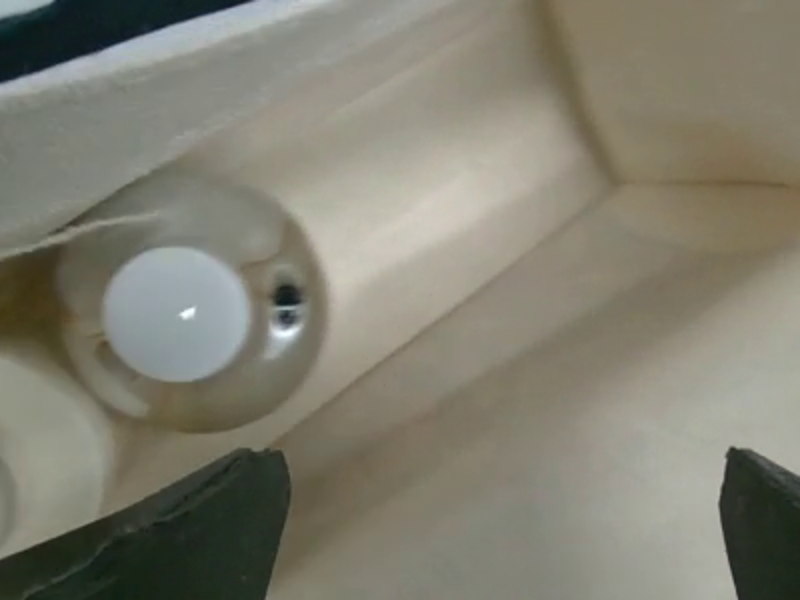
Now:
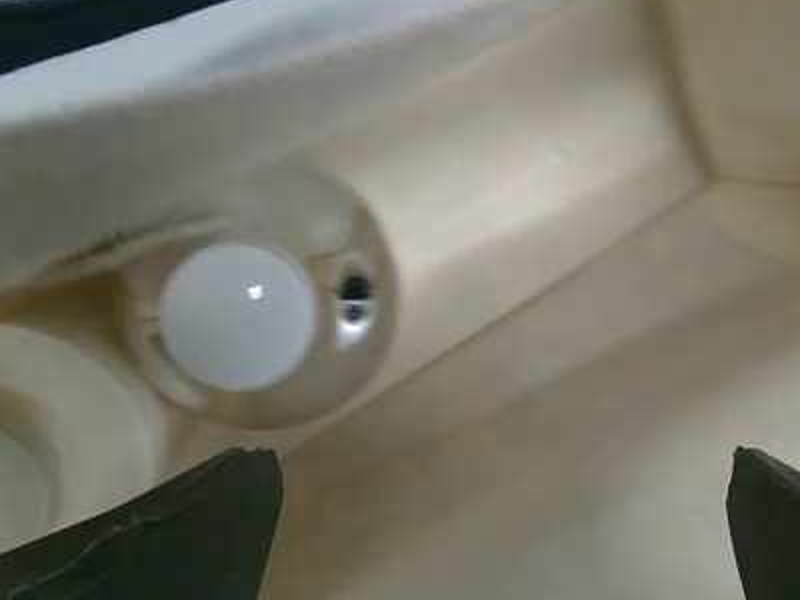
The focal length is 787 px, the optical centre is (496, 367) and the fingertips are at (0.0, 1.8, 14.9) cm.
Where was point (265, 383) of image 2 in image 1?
[210, 374]
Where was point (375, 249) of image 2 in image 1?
[304, 259]
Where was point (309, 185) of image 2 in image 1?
[239, 199]
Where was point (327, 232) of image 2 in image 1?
[258, 243]
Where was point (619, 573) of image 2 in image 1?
[551, 530]
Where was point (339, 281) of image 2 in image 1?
[271, 287]
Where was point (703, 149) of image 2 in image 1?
[605, 155]
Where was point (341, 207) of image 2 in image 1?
[270, 219]
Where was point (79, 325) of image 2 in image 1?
[21, 343]
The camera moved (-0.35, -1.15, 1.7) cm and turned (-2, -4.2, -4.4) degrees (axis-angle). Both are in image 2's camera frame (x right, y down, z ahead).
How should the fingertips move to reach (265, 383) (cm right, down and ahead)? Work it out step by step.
In image 1: (210, 374)
Lens distortion: small
Corrected for the turn = (210, 374) rotated by (2, 4.2, 4.4) degrees = (275, 327)
Shift in y = 327 - 383 = -56 px
Pixels from centre = 327 - 367 = -40 px
Depth = (focal length * move down - pixels from centre * move ahead) / shift = (787 * (-1.15) - (-40) * 1.7) / (-56) = (-905.05 - (-68)) / (-56) = -837.05 / (-56) = 14.9 cm
Right of the camera = (x - centre x) * depth / focal length = (265 - 496) * 14.9 / 787 = -4.4 cm
Down from the camera = (y - centre y) * depth / focal length = (383 - 367) * 14.9 / 787 = 0.3 cm
Offset = (right, down, depth) - fingertips = (-4.4, 0.3, 14.9) - (0.0, 1.8, 14.9) = (-4.4, -1.5, 0.0) cm
Would closing now pinch that exact spot? maybe
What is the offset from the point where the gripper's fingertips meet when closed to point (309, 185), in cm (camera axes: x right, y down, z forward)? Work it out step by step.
In image 1: (239, 199)
Lens distortion: small
Corrected for the turn = (239, 199) rotated by (2, 4.2, 4.4) degrees = (314, 157)
Shift in y = 157 - 185 = -28 px
Pixels from centre = 157 - 367 = -210 px
Depth = (focal length * move down - pixels from centre * move ahead) / shift = (787 * (-1.15) - (-210) * 1.7) / (-28) = (-905.05 - (-357)) / (-28) = -548.05 / (-28) = 19.6 cm
Right of the camera = (x - centre x) * depth / focal length = (309 - 496) * 19.6 / 787 = -4.7 cm
Down from the camera = (y - centre y) * depth / focal length = (185 - 367) * 19.6 / 787 = -4.5 cm
Offset = (right, down, depth) - fingertips = (-4.7, -4.5, 19.6) - (0.0, 1.8, 14.9) = (-4.7, -6.3, 4.7) cm
Would closing now pinch that exact spot? no
